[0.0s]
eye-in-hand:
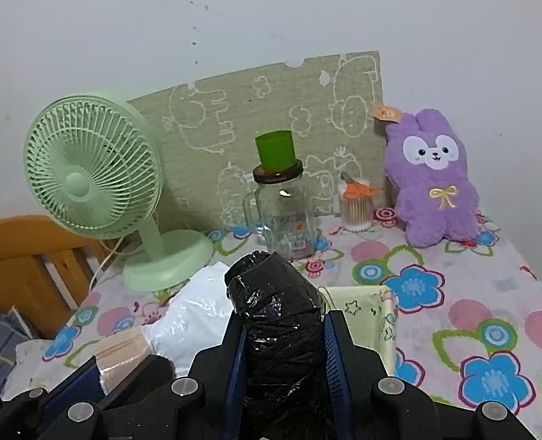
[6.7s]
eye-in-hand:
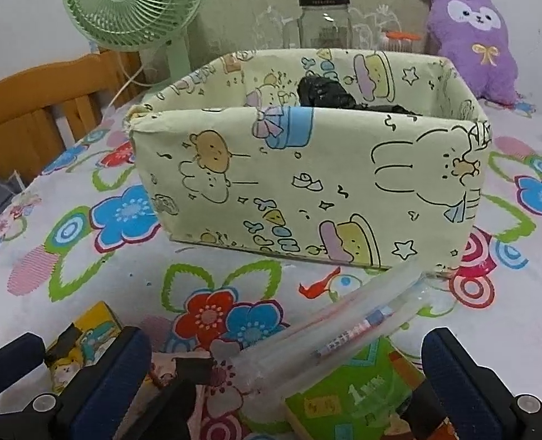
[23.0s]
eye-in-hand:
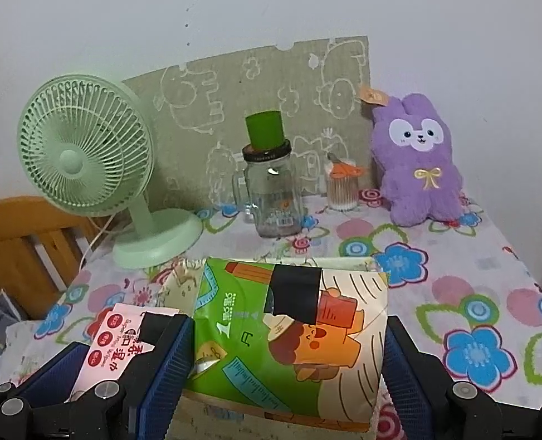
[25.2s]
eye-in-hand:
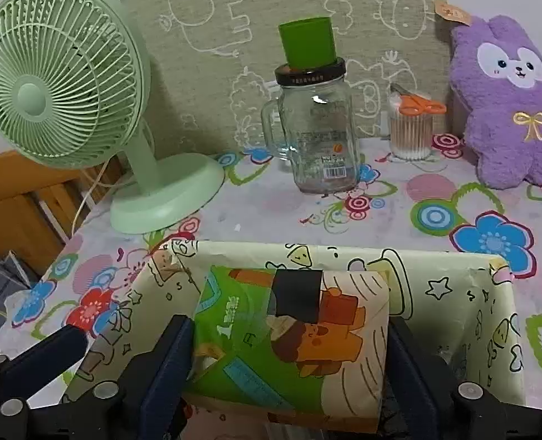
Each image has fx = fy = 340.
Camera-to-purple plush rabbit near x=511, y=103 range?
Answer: 28.5 centimeters
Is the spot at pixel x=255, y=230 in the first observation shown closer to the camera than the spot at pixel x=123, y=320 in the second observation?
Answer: No
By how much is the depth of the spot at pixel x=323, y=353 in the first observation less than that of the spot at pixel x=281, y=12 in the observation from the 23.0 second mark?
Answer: 39.2 centimeters
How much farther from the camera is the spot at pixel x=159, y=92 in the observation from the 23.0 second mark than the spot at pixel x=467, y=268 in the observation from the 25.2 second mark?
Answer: 43.4 centimeters
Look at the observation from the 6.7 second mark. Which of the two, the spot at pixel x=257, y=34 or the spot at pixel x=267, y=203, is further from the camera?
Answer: The spot at pixel x=257, y=34
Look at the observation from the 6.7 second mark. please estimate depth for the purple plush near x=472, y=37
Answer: 38.4 centimeters
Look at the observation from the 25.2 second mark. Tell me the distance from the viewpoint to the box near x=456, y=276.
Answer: 14.8 centimeters
